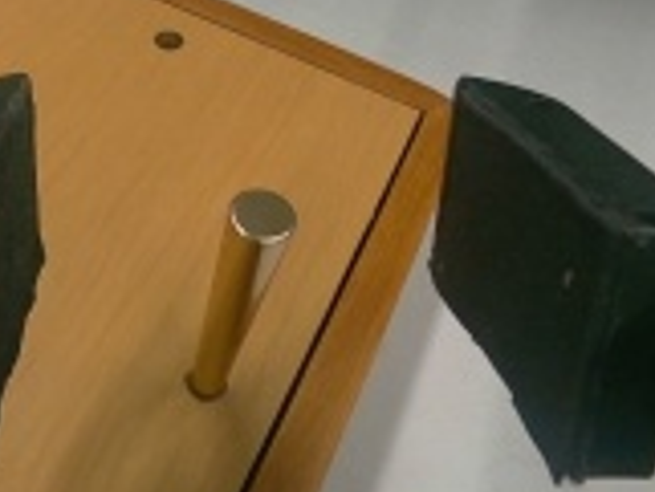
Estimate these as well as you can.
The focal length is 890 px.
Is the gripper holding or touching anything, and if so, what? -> The gripper does not appear to be holding or touching anything.
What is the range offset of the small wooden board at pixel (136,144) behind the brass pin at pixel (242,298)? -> 6.0 centimeters
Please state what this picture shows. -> The picture shows a shiny metal peg standing in a hole in a wooden board, with dark gripper fingers on either side of the view.
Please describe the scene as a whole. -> A wooden board with a darker wooden border rests above or on a pale grey surface, and a polished cylindrical metal peg stands upright in one of its holes. Another hole, which appears empty, is visible towards the top of the view. Dark gripper fingers enter the view from the left and right edges.
